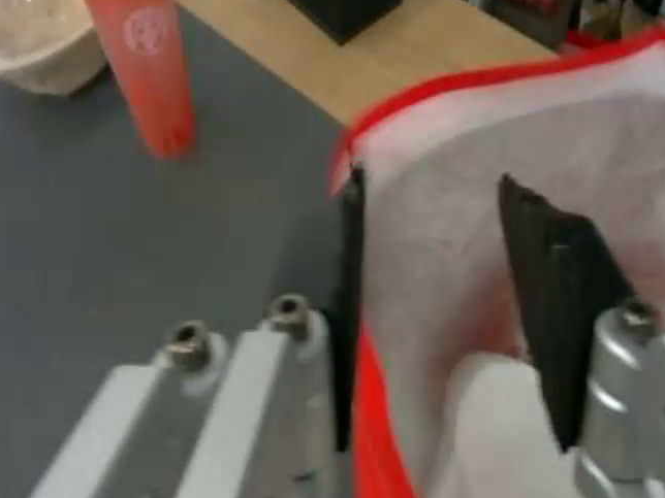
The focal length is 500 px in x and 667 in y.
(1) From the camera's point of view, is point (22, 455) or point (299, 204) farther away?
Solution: point (299, 204)
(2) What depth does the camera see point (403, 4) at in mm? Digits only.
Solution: 697
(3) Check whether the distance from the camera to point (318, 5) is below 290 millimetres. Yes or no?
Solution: no
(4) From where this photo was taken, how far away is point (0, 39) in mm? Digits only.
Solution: 597
